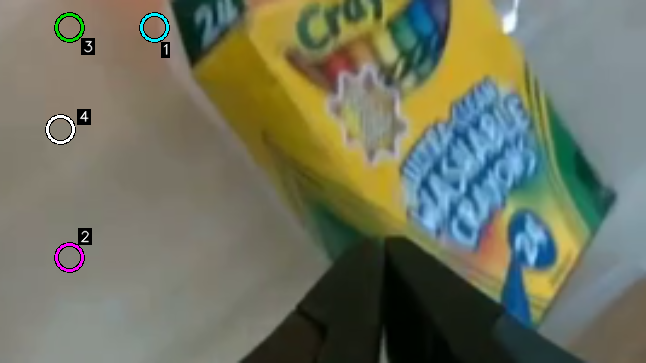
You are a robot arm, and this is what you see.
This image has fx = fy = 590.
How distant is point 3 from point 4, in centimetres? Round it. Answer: ~3 cm
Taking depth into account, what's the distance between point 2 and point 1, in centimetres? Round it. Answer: ~8 cm
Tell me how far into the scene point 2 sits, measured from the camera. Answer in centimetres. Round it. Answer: ~19 cm
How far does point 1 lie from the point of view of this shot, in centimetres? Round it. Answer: ~18 cm
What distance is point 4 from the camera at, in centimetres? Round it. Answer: ~18 cm
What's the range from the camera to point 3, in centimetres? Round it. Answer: ~18 cm
